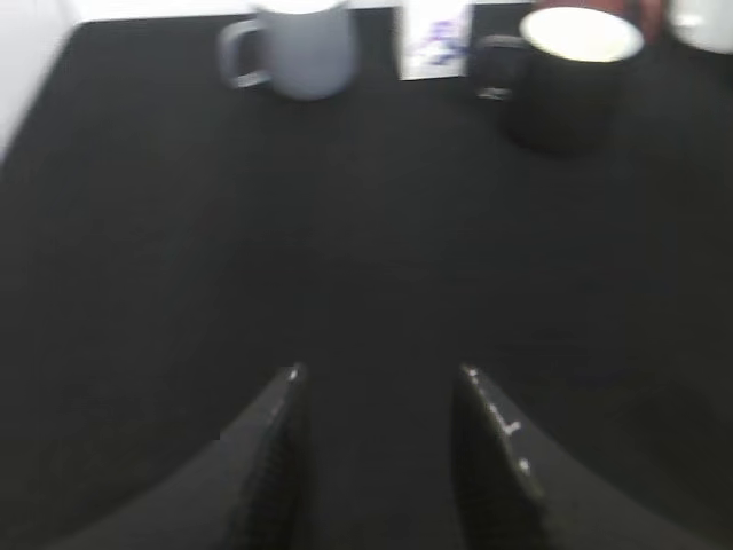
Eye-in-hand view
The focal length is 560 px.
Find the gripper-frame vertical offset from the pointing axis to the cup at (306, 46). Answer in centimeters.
Up: 7.0 cm
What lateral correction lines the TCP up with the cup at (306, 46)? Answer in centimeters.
Left: 5.5 cm
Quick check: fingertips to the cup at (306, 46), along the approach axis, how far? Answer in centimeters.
39.7 cm
